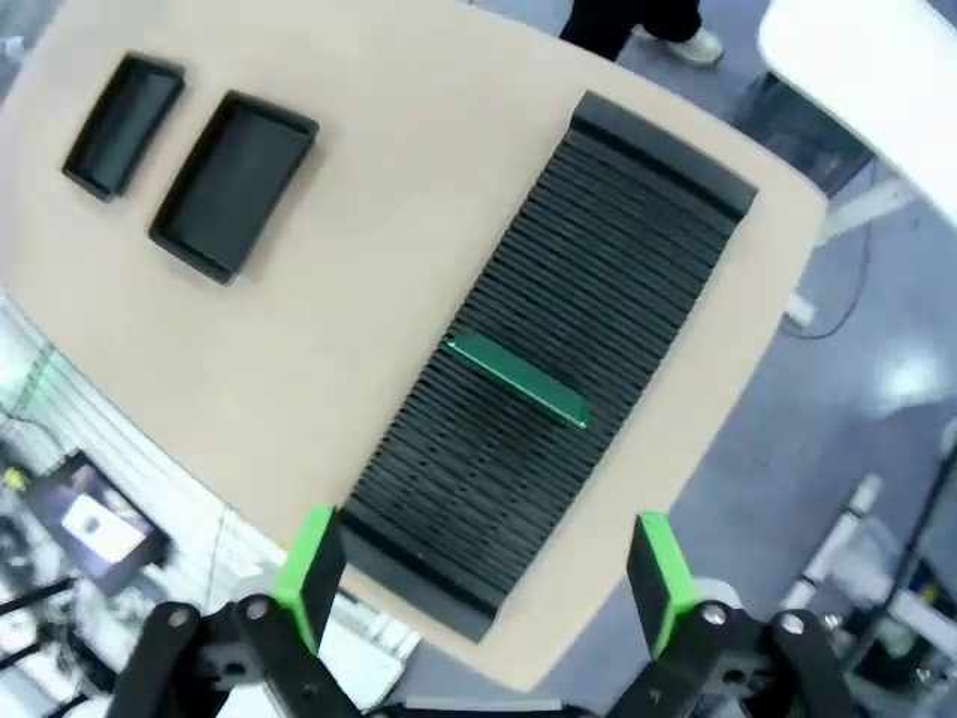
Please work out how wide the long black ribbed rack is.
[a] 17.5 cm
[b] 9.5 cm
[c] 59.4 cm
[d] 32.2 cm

[a] 17.5 cm

